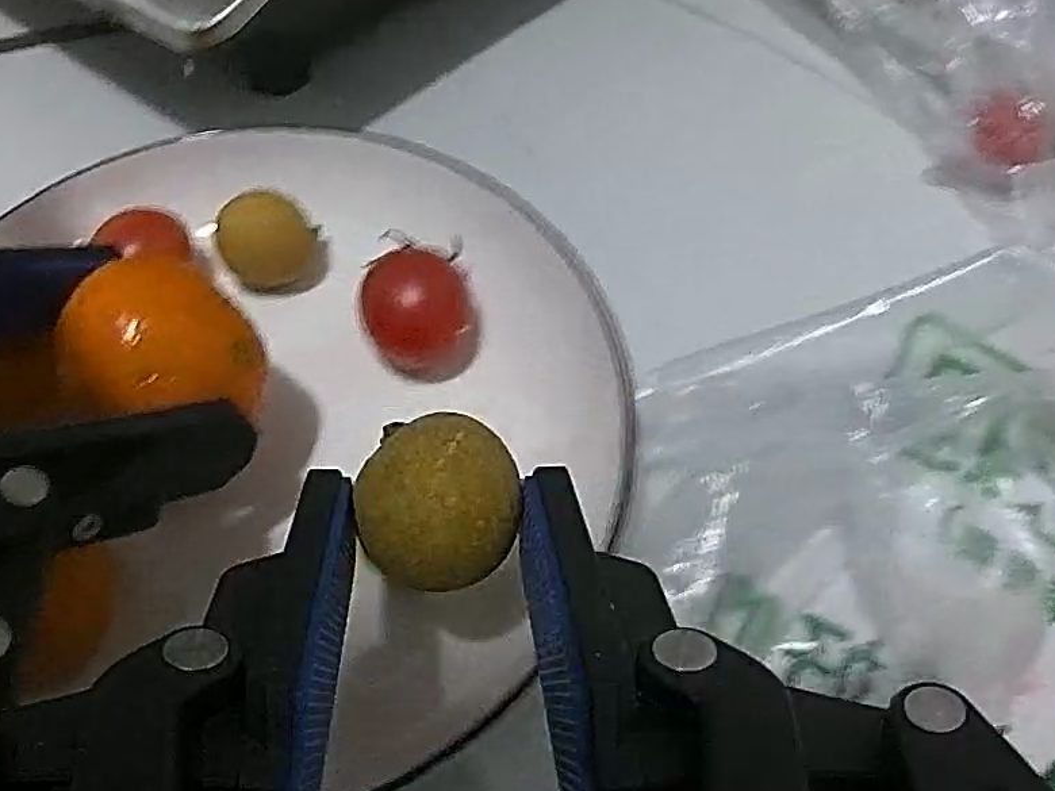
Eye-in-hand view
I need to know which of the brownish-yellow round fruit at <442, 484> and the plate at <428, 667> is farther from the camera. The plate, by depth.
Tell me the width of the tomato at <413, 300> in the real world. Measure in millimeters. Looks like 24 millimeters.
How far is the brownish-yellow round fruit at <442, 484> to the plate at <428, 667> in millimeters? Around 47 millimeters, point to point.
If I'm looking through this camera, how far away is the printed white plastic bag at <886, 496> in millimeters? Looks like 167 millimeters.
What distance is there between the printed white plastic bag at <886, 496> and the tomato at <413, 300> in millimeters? Somewhere around 120 millimeters.
